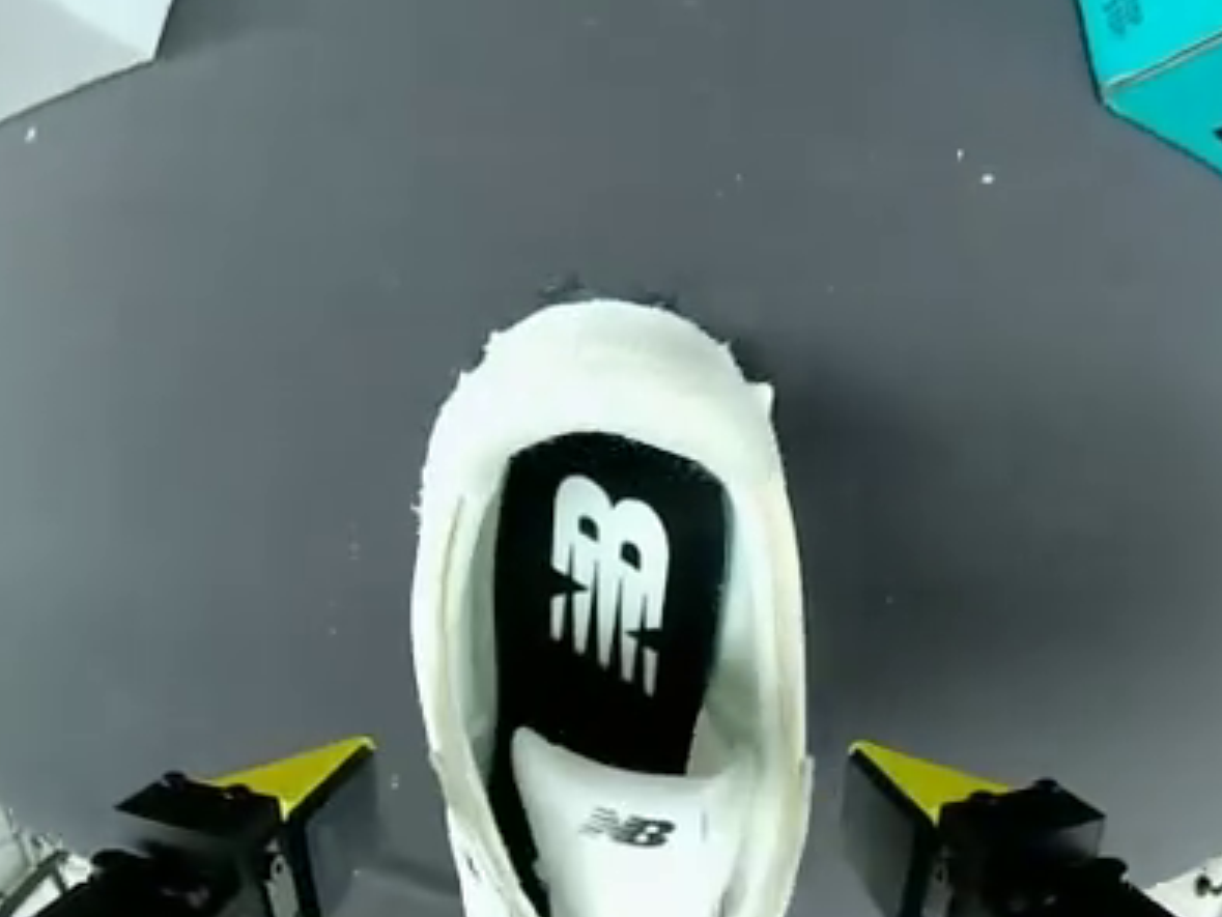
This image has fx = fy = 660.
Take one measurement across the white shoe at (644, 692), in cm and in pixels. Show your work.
Actual size ≈ 7.9 cm
Endpoints: (422, 704), (804, 684)
Apparent size = √((804 − 422)² + (704 − 684)²) = 383 px
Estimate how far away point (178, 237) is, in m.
0.186
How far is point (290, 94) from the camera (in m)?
0.176
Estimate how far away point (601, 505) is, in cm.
15.7
